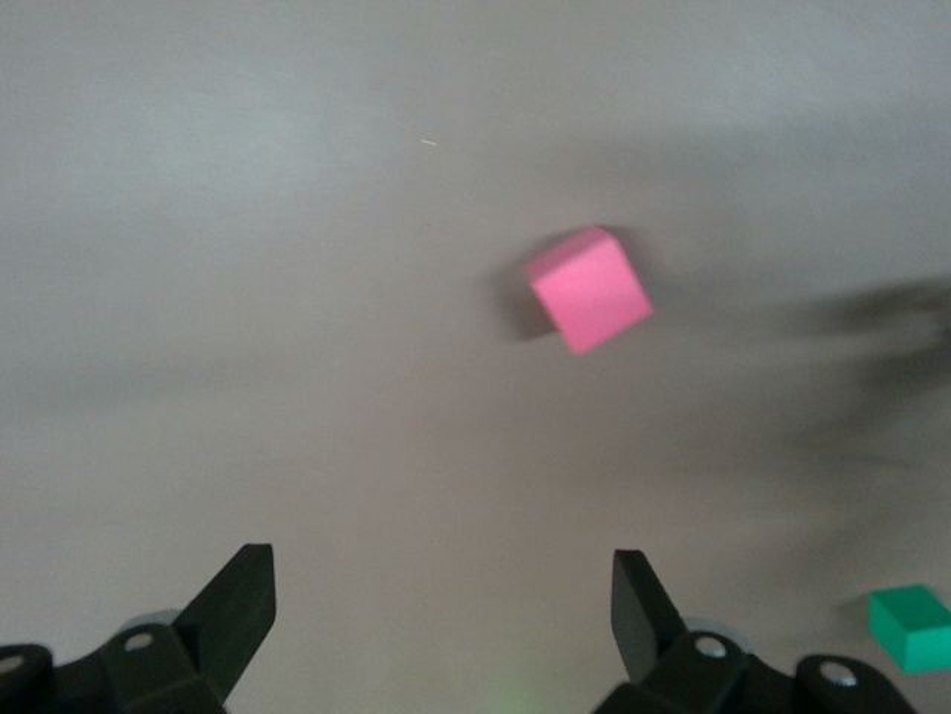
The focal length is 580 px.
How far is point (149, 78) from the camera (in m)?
0.38
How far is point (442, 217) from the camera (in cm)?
41.9
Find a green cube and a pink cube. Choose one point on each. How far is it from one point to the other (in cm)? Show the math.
Green cube: pixel (910, 621), depth ~ 51.8 cm
Pink cube: pixel (589, 290), depth ~ 38.0 cm
Difference in the image plane ~ 42.5 cm
Depth difference = 51.8 - 38.0 = 13.8 cm
Straight-line distance = sqrt(difference in the image plane**2 + depth difference**2) = sqrt(42.5**2 + 13.8**2) = 44.7 cm
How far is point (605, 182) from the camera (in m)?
0.41
